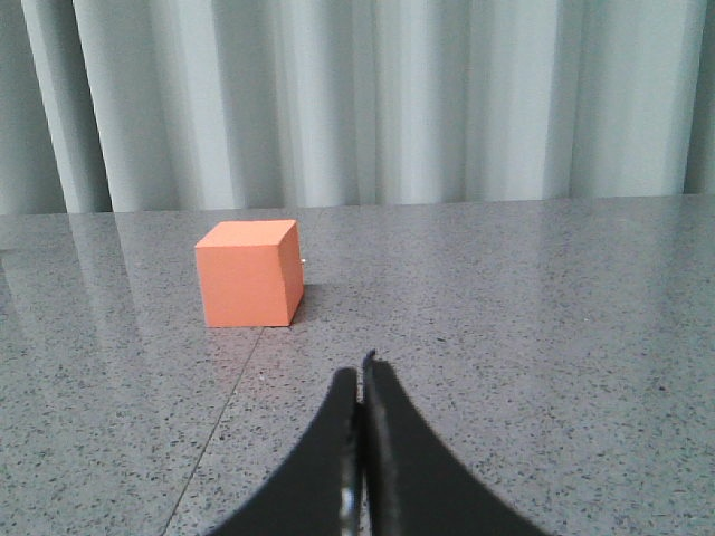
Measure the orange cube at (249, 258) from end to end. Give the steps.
Real size: about 8.1 cm
Opposite edges: (248, 221), (252, 326)
Apparent size = sqrt((252 - 248)^2 + (326 - 221)^2) = 105 px
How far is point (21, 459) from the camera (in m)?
0.271
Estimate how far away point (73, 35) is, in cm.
68.6
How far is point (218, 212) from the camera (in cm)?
71.3
